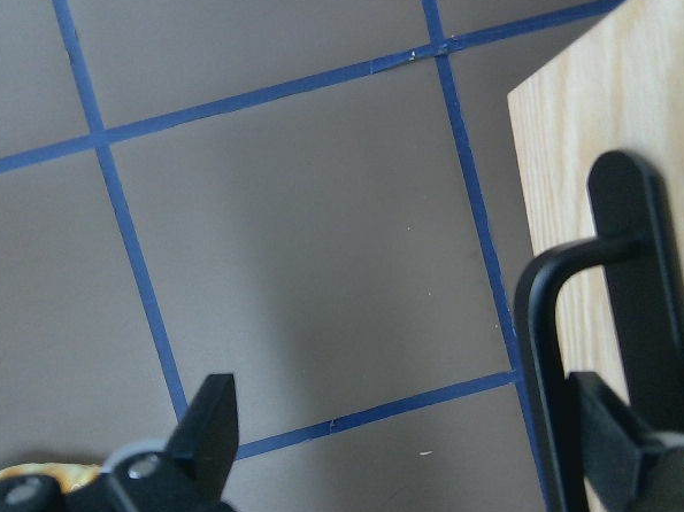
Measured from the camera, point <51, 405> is 15.1 inches away.
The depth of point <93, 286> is 14.9 inches.
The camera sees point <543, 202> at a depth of 9.4 inches.
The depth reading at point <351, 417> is 15.2 inches.
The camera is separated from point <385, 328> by 15.0 inches.
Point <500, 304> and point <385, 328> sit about 3.3 inches from each other.
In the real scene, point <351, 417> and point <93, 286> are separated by 8.0 inches, point to point.
